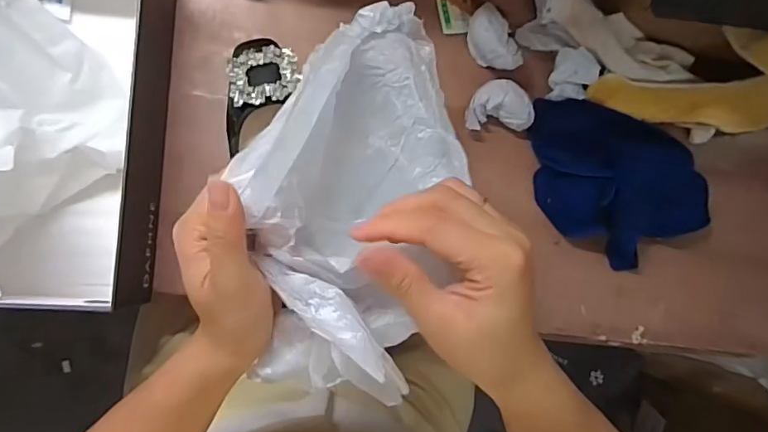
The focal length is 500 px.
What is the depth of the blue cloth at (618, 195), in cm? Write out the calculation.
Opposite edges: (533, 186), (708, 187)
Actual size ≈ 16.8 cm
Size in the image = √((708 - 533)² + (187 - 186)²) = 175 px
Distance from the camera = focal length × actual size / size in the image = 500 × 16.8 / 175 = 48.0 cm
